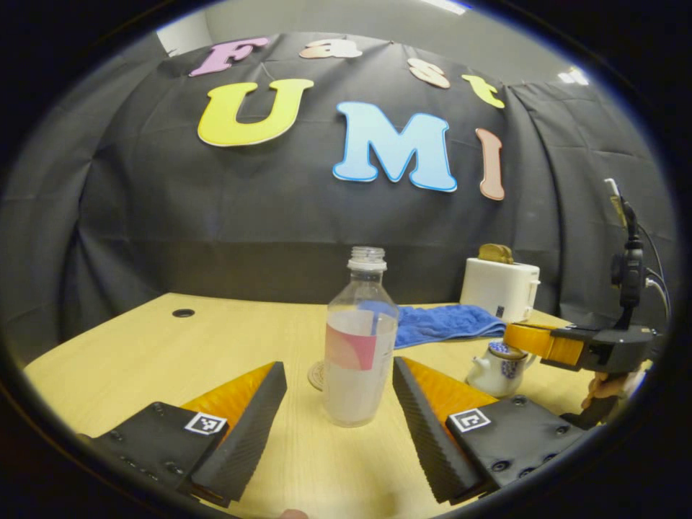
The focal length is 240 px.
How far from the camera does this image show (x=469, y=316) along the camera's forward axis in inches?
18.61

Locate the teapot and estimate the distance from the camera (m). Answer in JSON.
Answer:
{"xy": [497, 369], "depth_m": 0.209}

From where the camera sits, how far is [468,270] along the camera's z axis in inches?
25.22

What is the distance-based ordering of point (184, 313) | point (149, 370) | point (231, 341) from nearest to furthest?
point (149, 370)
point (231, 341)
point (184, 313)

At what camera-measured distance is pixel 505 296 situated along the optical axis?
50.5 cm

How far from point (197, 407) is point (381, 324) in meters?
0.142

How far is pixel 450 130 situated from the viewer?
2.038ft

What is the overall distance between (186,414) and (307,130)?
697 mm

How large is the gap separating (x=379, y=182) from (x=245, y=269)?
0.455 meters

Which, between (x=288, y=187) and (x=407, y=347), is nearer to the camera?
(x=407, y=347)

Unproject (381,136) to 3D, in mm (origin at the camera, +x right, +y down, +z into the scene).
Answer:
(111, -411, 586)

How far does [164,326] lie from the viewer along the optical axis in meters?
0.352

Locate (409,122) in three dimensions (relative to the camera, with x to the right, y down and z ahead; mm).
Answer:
(208, -492, 594)

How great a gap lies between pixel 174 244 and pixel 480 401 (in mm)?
726

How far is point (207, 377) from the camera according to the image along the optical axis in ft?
0.783

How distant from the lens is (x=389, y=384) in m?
0.272

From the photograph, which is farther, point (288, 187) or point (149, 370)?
point (288, 187)

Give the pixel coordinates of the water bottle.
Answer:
(359,346)

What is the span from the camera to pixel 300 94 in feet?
1.731
